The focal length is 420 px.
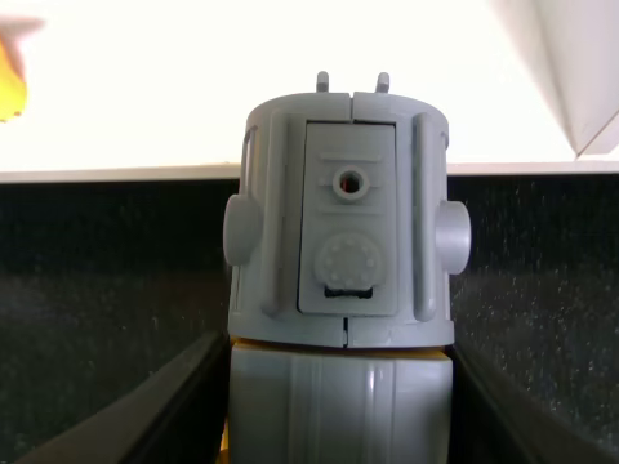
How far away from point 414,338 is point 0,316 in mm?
286

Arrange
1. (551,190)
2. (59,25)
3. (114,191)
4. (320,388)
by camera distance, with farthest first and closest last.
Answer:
(114,191) > (551,190) > (59,25) > (320,388)

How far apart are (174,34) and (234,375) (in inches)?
7.99

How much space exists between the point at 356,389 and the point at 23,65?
24.4 cm

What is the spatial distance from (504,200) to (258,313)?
0.776ft

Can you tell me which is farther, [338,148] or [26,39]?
[26,39]

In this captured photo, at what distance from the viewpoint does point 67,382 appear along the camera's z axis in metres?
0.244

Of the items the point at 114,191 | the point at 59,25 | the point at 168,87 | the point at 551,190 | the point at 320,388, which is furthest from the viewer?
the point at 114,191

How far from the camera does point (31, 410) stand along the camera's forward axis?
0.239 meters

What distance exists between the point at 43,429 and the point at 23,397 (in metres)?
0.024

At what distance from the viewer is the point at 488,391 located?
0.072 meters

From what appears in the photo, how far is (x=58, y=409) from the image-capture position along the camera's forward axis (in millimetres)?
238

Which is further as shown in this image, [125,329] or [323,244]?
[125,329]

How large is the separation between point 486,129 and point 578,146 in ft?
0.128

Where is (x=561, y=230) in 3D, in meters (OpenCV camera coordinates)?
(0.159, -0.001, 0.259)

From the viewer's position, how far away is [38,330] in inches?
10.20

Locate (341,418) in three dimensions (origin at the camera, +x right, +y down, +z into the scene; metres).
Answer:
(0.006, 0.034, 0.077)

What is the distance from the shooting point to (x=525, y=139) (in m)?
0.183

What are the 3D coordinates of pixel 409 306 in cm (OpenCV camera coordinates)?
(1.9, 1.4, 8.0)

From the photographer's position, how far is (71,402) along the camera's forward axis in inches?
9.44

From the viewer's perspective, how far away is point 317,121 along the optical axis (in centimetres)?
8.7

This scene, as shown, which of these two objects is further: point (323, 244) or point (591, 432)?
point (591, 432)

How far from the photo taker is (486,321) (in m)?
0.241
